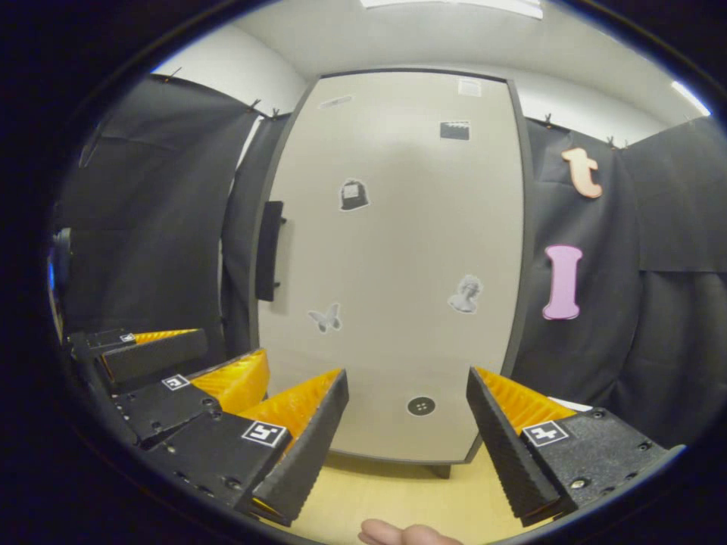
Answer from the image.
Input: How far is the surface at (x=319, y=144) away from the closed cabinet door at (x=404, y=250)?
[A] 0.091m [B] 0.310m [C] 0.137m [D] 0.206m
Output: D
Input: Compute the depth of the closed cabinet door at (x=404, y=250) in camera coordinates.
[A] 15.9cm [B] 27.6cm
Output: B
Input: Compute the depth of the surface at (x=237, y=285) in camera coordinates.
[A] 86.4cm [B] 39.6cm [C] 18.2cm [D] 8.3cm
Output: A
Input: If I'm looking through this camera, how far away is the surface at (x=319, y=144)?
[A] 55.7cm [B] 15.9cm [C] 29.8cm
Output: C
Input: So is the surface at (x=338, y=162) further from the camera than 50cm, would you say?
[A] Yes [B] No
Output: B
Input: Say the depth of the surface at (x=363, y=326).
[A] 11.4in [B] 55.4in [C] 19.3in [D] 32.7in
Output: A
